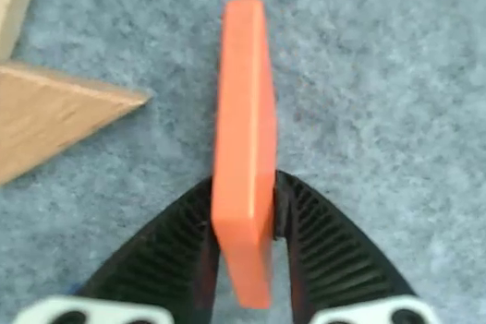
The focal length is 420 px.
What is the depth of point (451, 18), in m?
0.130
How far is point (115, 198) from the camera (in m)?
0.141
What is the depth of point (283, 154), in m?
0.139
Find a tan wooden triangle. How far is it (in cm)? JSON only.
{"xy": [42, 118], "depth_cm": 12.2}
